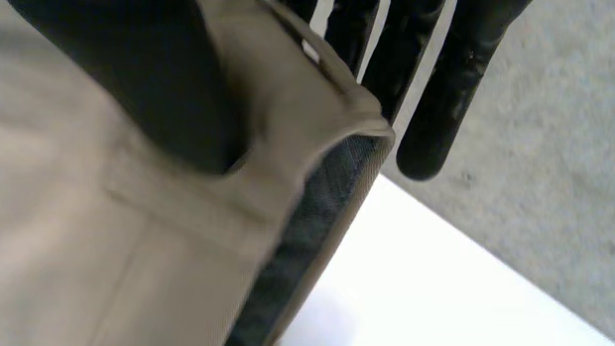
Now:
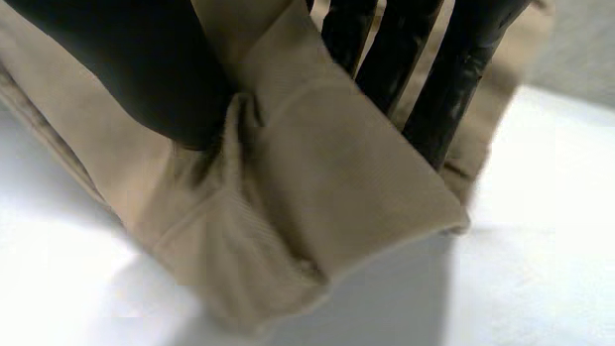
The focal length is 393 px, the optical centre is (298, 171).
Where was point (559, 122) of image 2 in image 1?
[480, 327]
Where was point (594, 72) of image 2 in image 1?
[551, 263]
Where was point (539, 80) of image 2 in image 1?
[499, 250]
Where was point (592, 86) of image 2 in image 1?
[546, 274]
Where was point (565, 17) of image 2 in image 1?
[536, 203]
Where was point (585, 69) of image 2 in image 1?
[543, 257]
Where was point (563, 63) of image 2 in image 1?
[525, 244]
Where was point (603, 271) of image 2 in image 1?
out of view
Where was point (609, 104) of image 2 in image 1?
[558, 296]
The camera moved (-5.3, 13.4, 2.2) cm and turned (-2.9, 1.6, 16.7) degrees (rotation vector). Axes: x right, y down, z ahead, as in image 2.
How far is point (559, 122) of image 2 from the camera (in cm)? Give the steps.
In image 1: (480, 327)
Lens distortion: small
Corrected for the turn = (480, 327) rotated by (2.9, -1.6, -16.7) degrees = (497, 248)
Parallax in y = 248 - 122 = 126 px
Pixels from centre = 248 - 171 = 77 px
Depth = (focal length * move down - pixels from centre * move ahead) / parallax = (393 * 13.4 - 77 * 2.2) / 126 = (5266.2 - 169.4) / 126 = 5096.8 / 126 = 40.5 cm
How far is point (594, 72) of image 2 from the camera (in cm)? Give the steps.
In image 1: (551, 263)
Lens distortion: small
Corrected for the turn = (551, 263) rotated by (2.9, -1.6, -16.7) degrees = (547, 168)
Parallax in y = 168 - 72 = 96 px
Pixels from centre = 168 - 171 = -3 px
Depth = (focal length * move down - pixels from centre * move ahead) / parallax = (393 * 13.4 - (-3) * 2.2) / 96 = (5266.2 - (-6.6)) / 96 = 5272.8 / 96 = 54.9 cm
